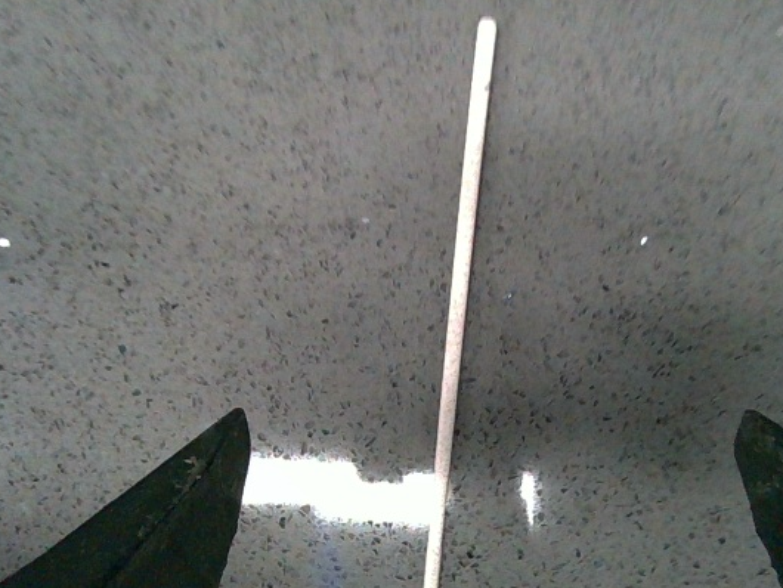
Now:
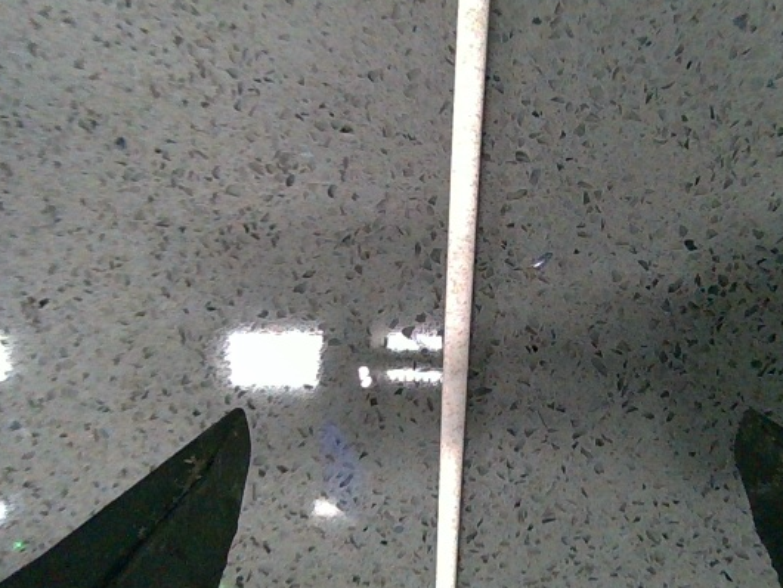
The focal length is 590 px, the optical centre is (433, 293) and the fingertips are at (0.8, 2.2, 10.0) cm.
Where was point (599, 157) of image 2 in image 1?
[548, 230]
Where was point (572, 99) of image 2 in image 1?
[532, 196]
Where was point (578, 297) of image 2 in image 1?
[534, 319]
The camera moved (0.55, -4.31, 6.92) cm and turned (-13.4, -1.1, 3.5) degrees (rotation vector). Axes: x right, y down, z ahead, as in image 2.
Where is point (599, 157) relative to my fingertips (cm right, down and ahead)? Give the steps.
In image 1: (548, 230)
Lens distortion: small
Without the rotation = (548, 230) rotated by (13.4, 1.1, -3.5) degrees = (558, 76)
Disparity in y = 76 - 157 = -81 px
Pixels from centre = 76 - 293 = -217 px
Depth = (focal length * move down - pixels from centre * move ahead) / disparity = (590 * (-4.31) - (-217) * 6.92) / (-81) = (-2542.9 - (-1501.64)) / (-81) = -1041.26 / (-81) = 12.9 cm
Right of the camera = (x - centre x) * depth / focal length = (599 - 433) * 12.9 / 590 = 3.6 cm
Down from the camera = (y - centre y) * depth / focal length = (157 - 293) * 12.9 / 590 = -3.0 cm
From the fingertips = (right, down, depth) - fingertips = (3.6, -3.0, 12.9) - (0.8, 2.2, 10.0) = (2.8, -5.2, 2.9) cm
Is that point where the fingertips would close? no
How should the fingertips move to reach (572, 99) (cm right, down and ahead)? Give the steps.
In image 1: (532, 196)
Lens distortion: small
Without the rotation = (532, 196) rotated by (13.4, 1.1, -3.5) degrees = (540, 38)
Disparity in y = 38 - 99 = -61 px
Pixels from centre = 38 - 293 = -255 px
Depth = (focal length * move down - pixels from centre * move ahead) / disparity = (590 * (-4.31) - (-255) * 6.92) / (-61) = (-2542.9 - (-1764.6)) / (-61) = -778.3 / (-61) = 12.8 cm
Right of the camera = (x - centre x) * depth / focal length = (572 - 433) * 12.8 / 590 = 3.0 cm
Down from the camera = (y - centre y) * depth / focal length = (99 - 293) * 12.8 / 590 = -4.2 cm
From the fingertips = (right, down, depth) - fingertips = (3.0, -4.2, 12.8) - (0.8, 2.2, 10.0) = (2.2, -6.4, 2.8) cm
Is that point where the fingertips would close? no
